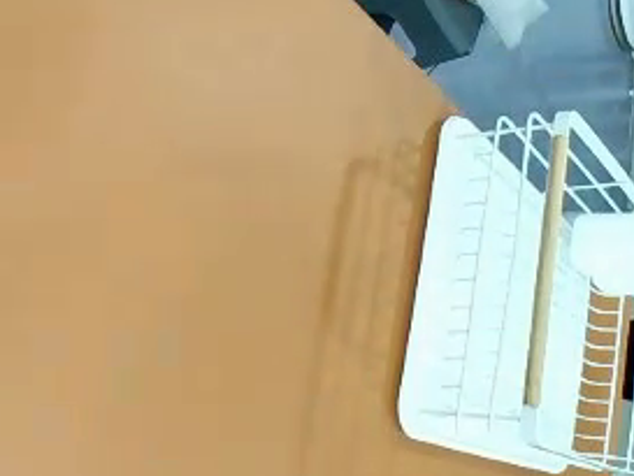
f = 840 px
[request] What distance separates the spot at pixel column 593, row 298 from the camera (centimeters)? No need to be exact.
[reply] 113 cm
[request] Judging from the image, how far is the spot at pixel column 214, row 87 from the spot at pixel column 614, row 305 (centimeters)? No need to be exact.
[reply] 87 cm
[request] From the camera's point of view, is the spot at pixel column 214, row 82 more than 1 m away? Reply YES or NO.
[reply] NO
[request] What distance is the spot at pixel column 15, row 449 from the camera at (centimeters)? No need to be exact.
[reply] 42 cm
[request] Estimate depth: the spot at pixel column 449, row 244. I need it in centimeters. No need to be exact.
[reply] 80 cm
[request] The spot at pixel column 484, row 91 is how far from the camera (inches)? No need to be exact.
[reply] 91 in
